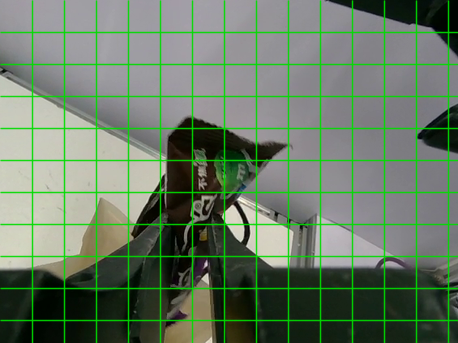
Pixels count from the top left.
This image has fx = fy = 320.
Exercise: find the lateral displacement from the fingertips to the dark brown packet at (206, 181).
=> Should be 7 mm right.
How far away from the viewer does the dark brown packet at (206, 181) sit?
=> It's about 124 mm away.
